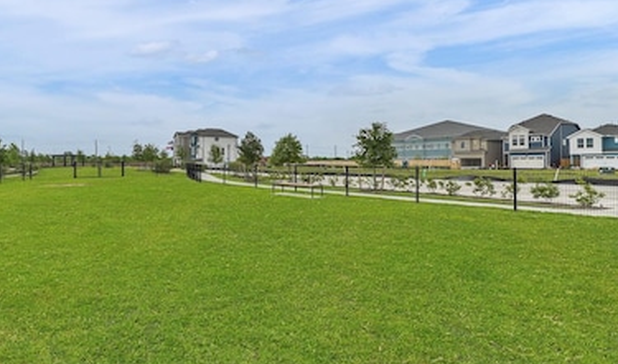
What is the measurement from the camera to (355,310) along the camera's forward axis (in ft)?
17.5

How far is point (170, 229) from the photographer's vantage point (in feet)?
33.9

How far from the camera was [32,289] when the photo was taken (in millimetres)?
5655

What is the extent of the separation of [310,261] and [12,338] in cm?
437

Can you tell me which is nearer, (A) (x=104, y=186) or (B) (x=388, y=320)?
(B) (x=388, y=320)

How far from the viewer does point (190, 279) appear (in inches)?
249

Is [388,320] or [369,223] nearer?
[388,320]

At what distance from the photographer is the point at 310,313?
17.0 feet

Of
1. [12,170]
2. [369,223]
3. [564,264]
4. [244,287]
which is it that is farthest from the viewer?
[12,170]

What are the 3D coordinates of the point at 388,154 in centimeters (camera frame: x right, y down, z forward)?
(459, -172, 2968)

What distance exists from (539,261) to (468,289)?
237 centimetres

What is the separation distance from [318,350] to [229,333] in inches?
33.5

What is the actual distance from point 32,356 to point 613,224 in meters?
12.5

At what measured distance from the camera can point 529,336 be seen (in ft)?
15.7

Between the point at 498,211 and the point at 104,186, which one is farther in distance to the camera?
the point at 104,186

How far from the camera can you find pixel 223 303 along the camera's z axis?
5.34 meters

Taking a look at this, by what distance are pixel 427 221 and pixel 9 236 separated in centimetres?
929

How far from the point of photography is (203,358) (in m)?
3.96

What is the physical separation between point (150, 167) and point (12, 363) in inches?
2315

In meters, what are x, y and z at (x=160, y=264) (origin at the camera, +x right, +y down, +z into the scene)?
(-2.24, 1.24, 7.10)

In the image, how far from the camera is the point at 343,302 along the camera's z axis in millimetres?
5595

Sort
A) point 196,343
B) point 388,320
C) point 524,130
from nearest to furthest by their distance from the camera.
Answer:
point 196,343 < point 388,320 < point 524,130

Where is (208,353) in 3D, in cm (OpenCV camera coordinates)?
(-86, 143, 406)
